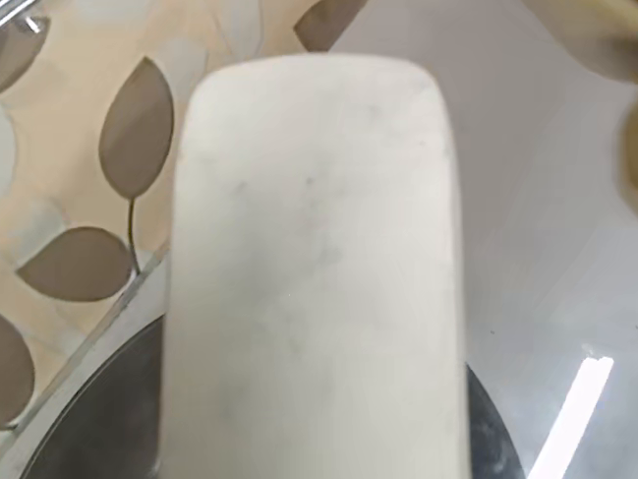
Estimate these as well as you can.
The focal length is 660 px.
Input: At what distance from the camera does the spot at (279, 283) appear? (in mm)
Output: 81 mm
Input: At what distance from the camera does the spot at (129, 64) appear? (in mm)
Output: 549 mm
Input: At what distance from the camera does the spot at (443, 431) appear? (in mm)
Output: 78 mm
Input: At what distance from the camera does the spot at (50, 317) appear? (in mm)
Output: 573 mm
Input: At what distance from the camera does the spot at (394, 415) appear? (in mm)
Output: 78 mm
Input: At what distance from the camera does the spot at (159, 46) appear? (in mm)
Output: 564 mm
Input: From where this photo was taken, how far away is the spot at (101, 279)? (in mm)
Output: 601 mm
Input: Straight-line distance, the spot at (443, 431) to the spot at (279, 283)? (in mm)
Output: 25 mm
